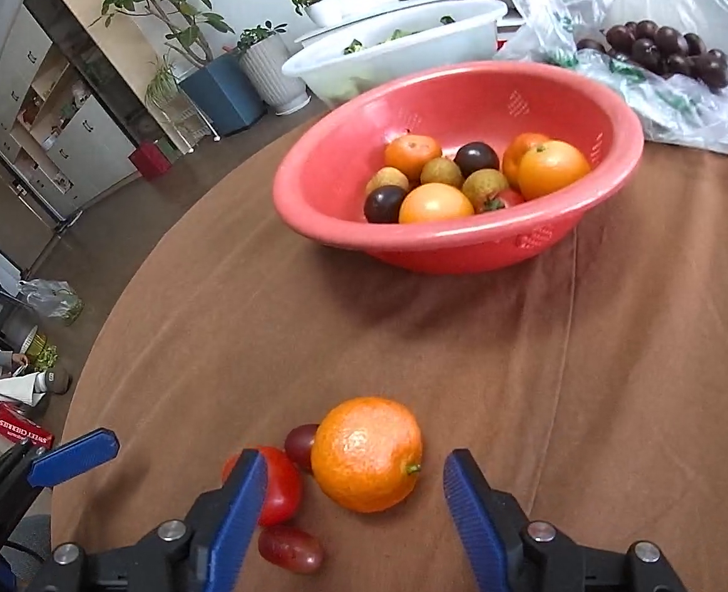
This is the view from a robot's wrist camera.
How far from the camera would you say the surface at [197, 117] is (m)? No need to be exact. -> 2.40 meters
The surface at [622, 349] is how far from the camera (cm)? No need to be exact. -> 13 centimeters
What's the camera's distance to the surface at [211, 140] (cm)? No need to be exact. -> 253 centimeters
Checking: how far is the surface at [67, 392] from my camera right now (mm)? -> 1240 millimeters
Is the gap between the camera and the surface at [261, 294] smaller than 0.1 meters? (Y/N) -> N
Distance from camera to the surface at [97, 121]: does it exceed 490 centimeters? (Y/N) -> N
